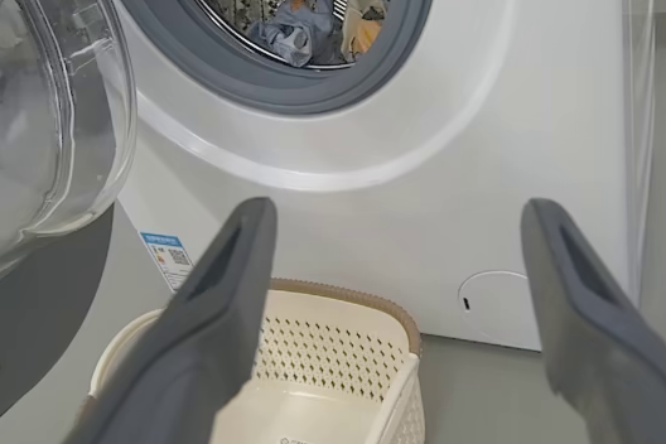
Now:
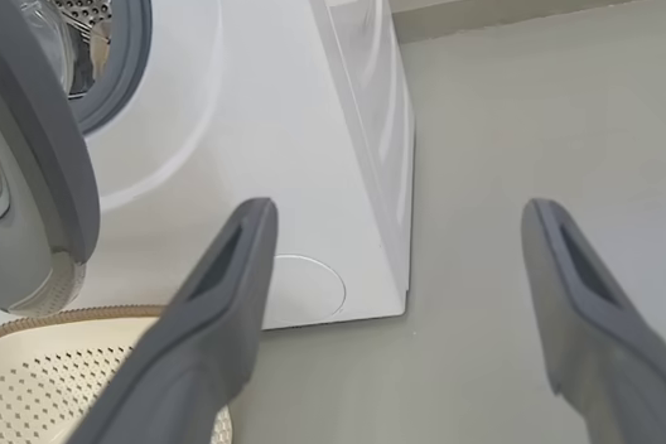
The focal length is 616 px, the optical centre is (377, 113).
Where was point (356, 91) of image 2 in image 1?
[636, 107]
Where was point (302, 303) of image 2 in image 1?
[517, 323]
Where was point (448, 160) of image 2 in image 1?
out of view
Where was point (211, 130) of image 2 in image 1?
[471, 125]
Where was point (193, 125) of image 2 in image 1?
[451, 116]
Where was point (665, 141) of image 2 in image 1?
out of view
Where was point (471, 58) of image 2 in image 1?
out of view
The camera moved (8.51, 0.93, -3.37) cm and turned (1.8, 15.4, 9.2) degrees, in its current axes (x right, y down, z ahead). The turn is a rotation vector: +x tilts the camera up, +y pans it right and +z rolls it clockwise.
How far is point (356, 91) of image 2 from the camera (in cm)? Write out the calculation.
Match in image 1: (636, 107)
Lens distortion: small
Corrected for the turn = (636, 107) rotated by (-1.8, -15.4, -9.2) degrees = (455, 100)
Parallax in x = 455 - 356 = 99 px
Pixels from centre = 455 - 377 = 78 px
Depth = (focal length * move right - pixels from centre * move ahead) / parallax = (616 * 8.51 - 78 * (-3.37)) / 99 = (5242.16 - (-262.86)) / 99 = 5505.02 / 99 = 55.6 cm
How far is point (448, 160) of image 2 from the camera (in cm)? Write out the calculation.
Match in image 1: out of view, so can't triangulate
Depth by eye: about 86.4 cm
